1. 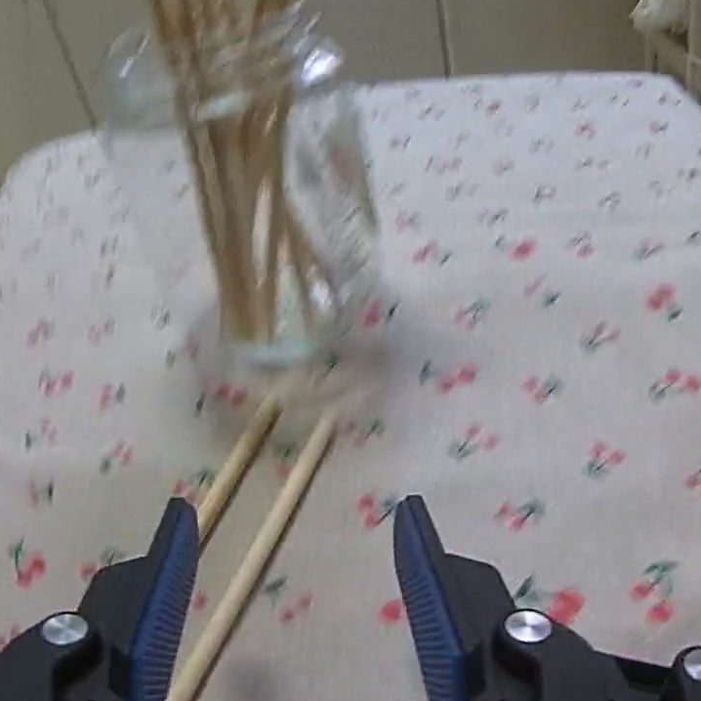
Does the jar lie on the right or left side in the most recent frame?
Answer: left
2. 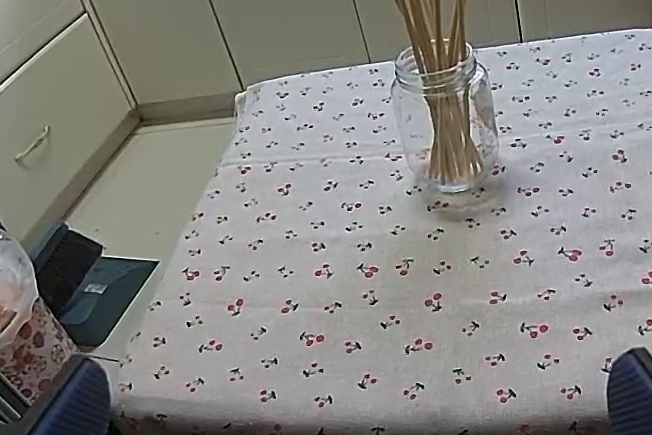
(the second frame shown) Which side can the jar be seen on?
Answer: right
